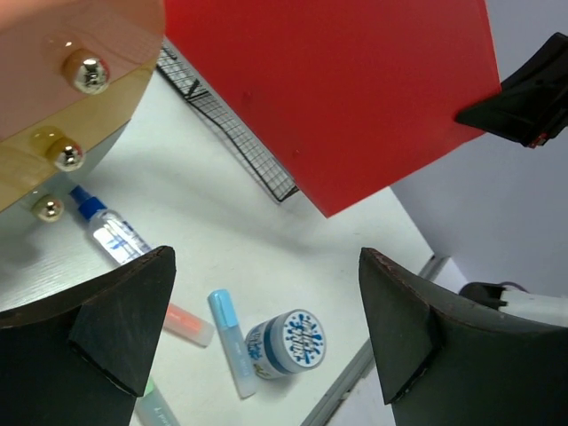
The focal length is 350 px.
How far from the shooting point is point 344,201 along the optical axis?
0.45 meters

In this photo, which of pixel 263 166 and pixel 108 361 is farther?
pixel 263 166

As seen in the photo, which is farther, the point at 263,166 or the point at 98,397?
the point at 263,166

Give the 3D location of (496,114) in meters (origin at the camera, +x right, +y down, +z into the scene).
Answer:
(0.238, -0.110, 0.374)

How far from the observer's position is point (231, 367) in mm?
381

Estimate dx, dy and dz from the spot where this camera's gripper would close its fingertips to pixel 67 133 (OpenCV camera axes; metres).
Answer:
(-0.137, -0.073, 0.084)

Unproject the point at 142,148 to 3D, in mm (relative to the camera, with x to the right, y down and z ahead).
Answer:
(-173, -87, 444)

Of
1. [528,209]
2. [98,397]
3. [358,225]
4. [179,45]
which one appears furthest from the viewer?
[528,209]

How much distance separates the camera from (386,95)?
351 millimetres

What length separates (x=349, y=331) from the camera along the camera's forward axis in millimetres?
521

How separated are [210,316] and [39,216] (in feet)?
0.66

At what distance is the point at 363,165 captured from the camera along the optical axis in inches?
16.25

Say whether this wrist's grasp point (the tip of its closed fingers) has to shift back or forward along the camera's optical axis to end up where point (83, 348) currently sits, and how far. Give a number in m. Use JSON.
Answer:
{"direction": "back", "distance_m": 0.068}

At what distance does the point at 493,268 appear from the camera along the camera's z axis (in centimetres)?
79.7

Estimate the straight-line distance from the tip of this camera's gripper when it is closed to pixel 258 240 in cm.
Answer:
34.6

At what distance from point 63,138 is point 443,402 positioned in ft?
0.83

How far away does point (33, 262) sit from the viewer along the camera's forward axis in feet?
1.02

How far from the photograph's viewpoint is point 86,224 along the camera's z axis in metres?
0.36

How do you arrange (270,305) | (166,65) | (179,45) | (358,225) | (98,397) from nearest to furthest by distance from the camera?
(98,397) → (179,45) → (270,305) → (166,65) → (358,225)

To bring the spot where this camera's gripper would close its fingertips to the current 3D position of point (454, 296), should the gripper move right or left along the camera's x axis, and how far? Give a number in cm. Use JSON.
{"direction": "right", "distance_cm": 5.2}

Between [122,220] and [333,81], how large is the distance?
0.26 metres

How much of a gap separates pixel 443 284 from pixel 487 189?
0.23m

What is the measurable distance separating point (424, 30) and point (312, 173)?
0.592ft

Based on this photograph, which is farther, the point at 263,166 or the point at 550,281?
the point at 550,281

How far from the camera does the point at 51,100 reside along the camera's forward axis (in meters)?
0.19

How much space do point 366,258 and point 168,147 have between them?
397mm

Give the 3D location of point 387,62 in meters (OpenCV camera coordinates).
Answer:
(0.103, -0.145, 0.325)
